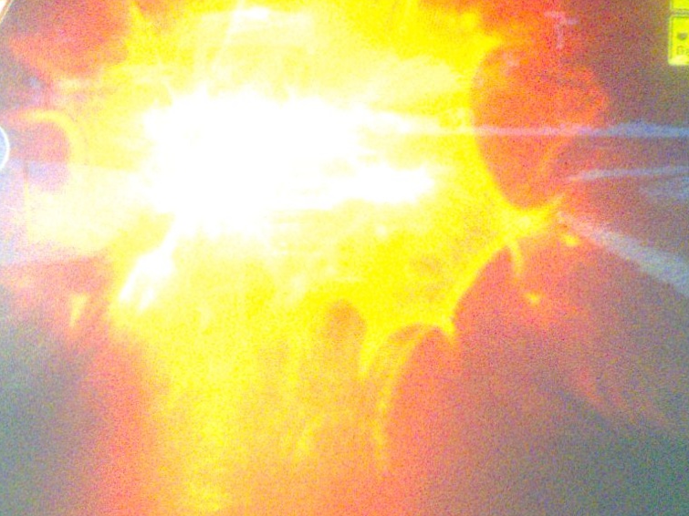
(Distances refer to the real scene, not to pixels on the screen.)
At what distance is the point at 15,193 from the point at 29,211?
9.3 inches

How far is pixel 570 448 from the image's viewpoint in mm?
14395

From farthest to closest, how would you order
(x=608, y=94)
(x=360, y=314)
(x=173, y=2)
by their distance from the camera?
(x=608, y=94) > (x=173, y=2) > (x=360, y=314)

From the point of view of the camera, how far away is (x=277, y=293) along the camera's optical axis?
2341cm

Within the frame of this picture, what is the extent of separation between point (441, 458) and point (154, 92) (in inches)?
673

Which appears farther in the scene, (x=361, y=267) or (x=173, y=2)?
(x=173, y=2)

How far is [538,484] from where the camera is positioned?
13.0 m

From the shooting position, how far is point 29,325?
1214 inches

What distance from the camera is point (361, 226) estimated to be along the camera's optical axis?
23498 millimetres

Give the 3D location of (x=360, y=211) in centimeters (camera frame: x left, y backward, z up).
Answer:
(-12, -2347, 34)

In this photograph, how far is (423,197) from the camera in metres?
23.6

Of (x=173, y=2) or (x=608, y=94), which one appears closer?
(x=173, y=2)

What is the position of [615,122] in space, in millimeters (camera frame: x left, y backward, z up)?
(-3816, -43916, 1891)

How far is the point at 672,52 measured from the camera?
43.7 m

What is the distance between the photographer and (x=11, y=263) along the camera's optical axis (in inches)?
1214

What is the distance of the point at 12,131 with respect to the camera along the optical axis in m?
30.8

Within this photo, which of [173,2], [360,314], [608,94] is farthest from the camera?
[608,94]

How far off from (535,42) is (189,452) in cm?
2993

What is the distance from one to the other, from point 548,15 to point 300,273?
2097cm

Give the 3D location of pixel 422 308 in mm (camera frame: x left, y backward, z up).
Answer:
(-596, -23663, -381)

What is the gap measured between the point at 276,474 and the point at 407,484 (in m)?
0.56

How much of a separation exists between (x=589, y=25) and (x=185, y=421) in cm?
2844

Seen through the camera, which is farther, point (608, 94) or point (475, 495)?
point (608, 94)
